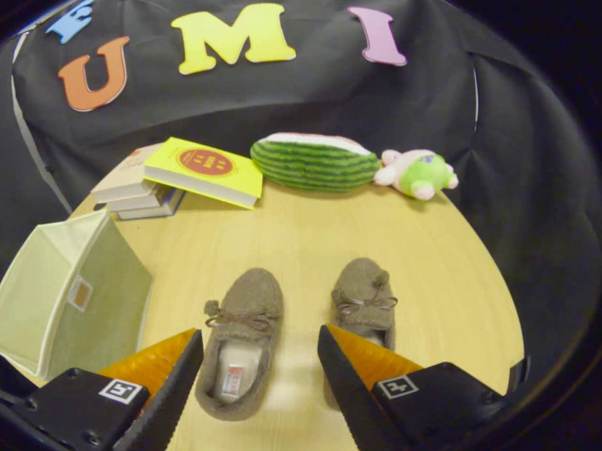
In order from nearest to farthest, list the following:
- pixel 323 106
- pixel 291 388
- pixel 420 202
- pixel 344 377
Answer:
pixel 344 377
pixel 291 388
pixel 420 202
pixel 323 106

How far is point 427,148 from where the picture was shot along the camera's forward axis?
2.538 feet

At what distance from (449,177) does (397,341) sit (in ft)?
1.354

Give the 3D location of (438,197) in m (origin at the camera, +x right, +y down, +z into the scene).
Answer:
(0.388, -0.092, 0.564)

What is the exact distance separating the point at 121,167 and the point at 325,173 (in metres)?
0.532

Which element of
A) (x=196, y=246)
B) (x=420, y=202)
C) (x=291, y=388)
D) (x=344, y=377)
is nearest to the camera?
(x=344, y=377)

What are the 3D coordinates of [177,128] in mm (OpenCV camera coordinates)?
(-373, -364, 612)

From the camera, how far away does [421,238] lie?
1.402 ft

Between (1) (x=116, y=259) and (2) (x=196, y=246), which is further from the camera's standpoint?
(2) (x=196, y=246)

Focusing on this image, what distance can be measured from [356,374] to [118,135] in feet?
2.989

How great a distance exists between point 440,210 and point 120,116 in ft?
3.283

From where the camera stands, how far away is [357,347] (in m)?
0.113

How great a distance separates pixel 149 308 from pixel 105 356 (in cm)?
12.6

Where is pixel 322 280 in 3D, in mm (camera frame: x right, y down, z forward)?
(34, 94, 347)

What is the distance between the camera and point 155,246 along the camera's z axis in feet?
1.315

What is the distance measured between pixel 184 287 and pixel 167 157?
337 mm

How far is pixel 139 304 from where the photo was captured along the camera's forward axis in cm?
28.0

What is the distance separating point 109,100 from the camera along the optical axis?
0.461 meters

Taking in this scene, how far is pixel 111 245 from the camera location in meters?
0.232

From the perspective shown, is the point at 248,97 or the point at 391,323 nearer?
the point at 391,323

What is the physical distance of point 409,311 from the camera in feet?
0.962

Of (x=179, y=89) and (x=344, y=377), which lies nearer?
(x=344, y=377)

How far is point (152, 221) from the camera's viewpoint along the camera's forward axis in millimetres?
468
